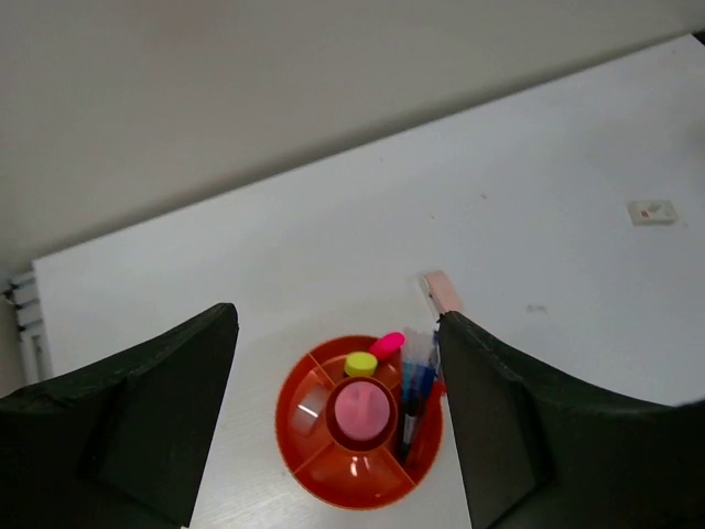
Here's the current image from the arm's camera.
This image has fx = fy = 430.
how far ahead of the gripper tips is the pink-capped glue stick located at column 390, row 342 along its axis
Approx. 0.106 m.

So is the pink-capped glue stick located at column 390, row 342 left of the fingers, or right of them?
The pink-capped glue stick located at column 390, row 342? right.

